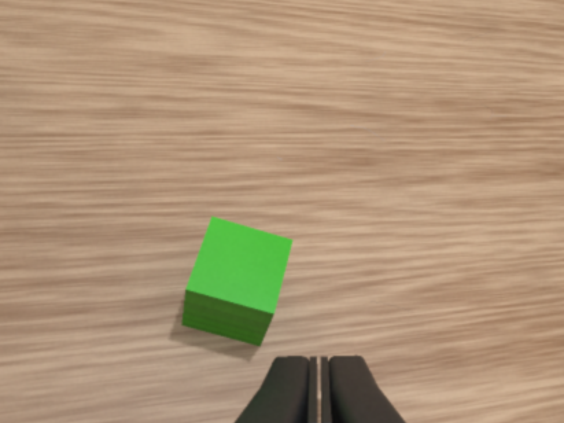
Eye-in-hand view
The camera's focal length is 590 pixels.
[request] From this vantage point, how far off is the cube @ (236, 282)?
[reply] 6.3 in
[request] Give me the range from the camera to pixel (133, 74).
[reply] 8.9 in
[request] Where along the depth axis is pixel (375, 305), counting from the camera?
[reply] 7.5 in
